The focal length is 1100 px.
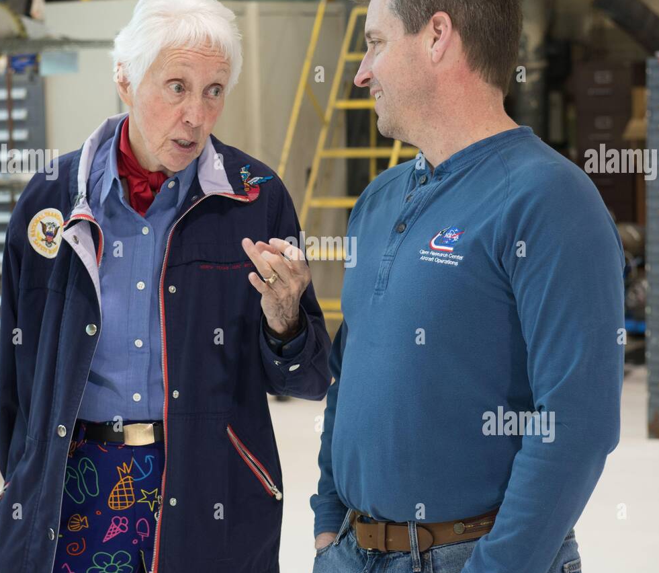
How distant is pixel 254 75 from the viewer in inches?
326

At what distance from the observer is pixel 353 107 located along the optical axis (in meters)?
8.38

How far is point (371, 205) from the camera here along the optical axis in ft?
6.50

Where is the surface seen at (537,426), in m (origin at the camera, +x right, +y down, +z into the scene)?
(0.29, 0.20, 1.55)

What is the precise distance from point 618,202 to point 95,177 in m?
9.53

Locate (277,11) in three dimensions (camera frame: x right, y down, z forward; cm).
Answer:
(-40, -212, 850)

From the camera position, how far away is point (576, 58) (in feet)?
37.9

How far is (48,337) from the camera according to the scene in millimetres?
2078

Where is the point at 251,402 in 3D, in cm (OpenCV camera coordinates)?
(-15, 23, 215)

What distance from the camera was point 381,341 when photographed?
1.74 m

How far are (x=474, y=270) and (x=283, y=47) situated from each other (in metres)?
7.20

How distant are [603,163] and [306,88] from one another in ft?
13.0

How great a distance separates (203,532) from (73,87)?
6586mm

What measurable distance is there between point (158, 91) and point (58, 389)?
1.95 ft

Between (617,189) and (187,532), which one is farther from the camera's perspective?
(617,189)

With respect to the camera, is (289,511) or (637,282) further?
(637,282)

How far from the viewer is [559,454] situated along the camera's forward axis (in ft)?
5.03

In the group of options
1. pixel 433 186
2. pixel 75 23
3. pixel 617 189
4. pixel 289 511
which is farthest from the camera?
pixel 617 189

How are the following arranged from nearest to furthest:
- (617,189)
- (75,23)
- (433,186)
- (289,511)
(433,186) < (289,511) < (75,23) < (617,189)

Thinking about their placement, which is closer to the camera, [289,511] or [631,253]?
[289,511]

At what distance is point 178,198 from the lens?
2.17 metres

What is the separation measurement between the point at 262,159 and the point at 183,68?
6.39m

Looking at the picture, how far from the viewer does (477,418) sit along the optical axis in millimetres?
1665
